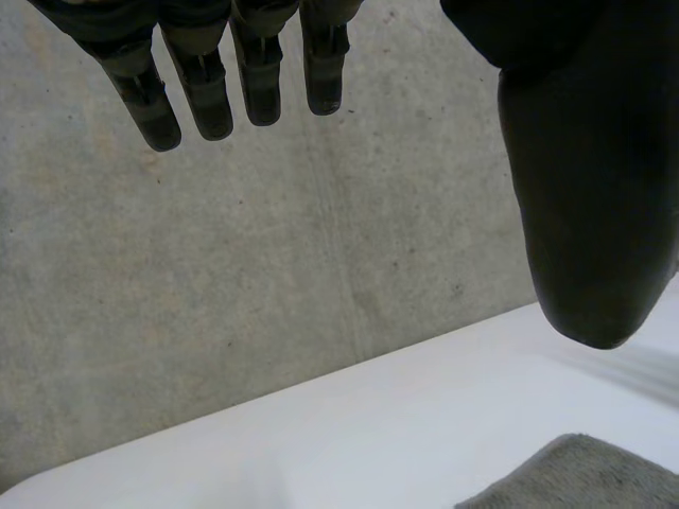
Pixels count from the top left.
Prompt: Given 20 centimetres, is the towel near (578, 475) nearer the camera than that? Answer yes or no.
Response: no

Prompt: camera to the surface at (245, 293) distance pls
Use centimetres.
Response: 67.0 centimetres

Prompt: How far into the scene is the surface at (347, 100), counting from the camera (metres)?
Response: 0.693 metres

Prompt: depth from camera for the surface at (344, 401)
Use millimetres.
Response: 607 millimetres

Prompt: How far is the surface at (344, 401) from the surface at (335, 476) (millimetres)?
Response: 165 millimetres

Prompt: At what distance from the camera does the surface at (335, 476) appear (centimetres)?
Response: 44.4 centimetres

